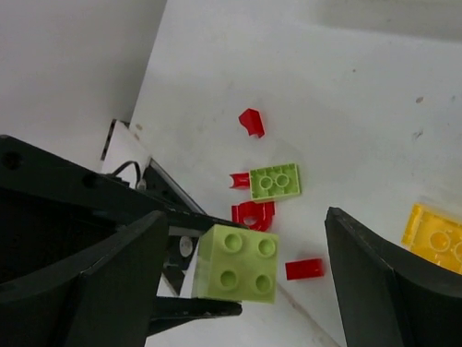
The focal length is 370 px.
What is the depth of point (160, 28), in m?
0.65
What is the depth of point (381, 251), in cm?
9.5
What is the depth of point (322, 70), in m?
0.35
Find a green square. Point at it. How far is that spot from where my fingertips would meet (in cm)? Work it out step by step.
Where the fingertips would meet: at (246, 217), depth ≈ 14.9 cm
Green square: at (237, 258), depth ≈ 16.8 cm
Forward = object depth - fingertip depth = 16.8 - 14.9 = 1.9 cm
Right of the fingertips ≈ -0.5 cm
Down from the fingertips ≈ 2.2 cm
Straight-line distance = √(forward² + right² + down²) = √(1.9² + (-0.5)² + 2.2²) = 2.9 cm
